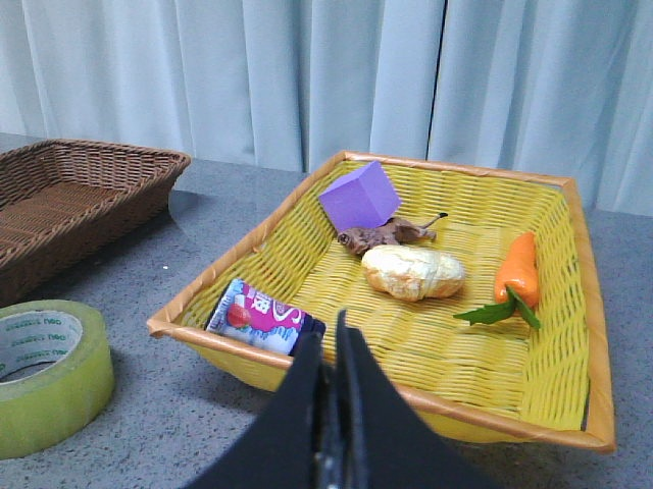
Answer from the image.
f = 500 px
Measure the width of the bread roll from the image.
A) 106 mm B) 50 mm
Answer: B)
Estimate the actual length of the bread roll.
A) 54 mm B) 94 mm
Answer: B)
I need to know which is nearer the camera, the purple block or the bread roll.
A) the purple block B) the bread roll
Answer: B)
What gripper opening do I need for the purple block?
A) 47 mm B) 81 mm
Answer: B)
How far back from the lens is the pink packet?
A) 88 mm B) 357 mm C) 224 mm D) 140 mm
Answer: B)
Can you estimate how far the pink packet located at (x=263, y=317) is from the carrot located at (x=517, y=268)?
A) 87 mm B) 247 mm C) 123 mm D) 174 mm
Answer: B)
